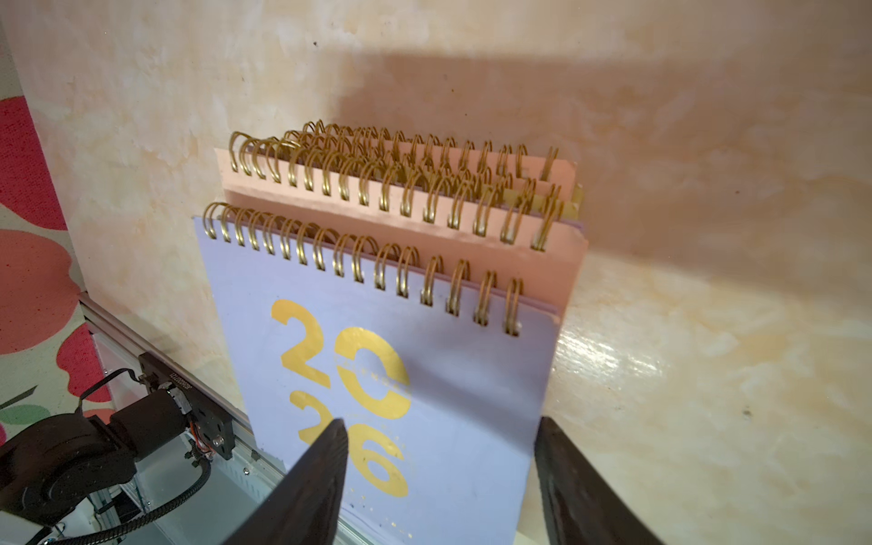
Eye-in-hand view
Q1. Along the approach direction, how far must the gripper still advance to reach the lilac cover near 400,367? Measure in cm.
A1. 2

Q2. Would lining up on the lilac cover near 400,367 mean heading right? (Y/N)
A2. N.

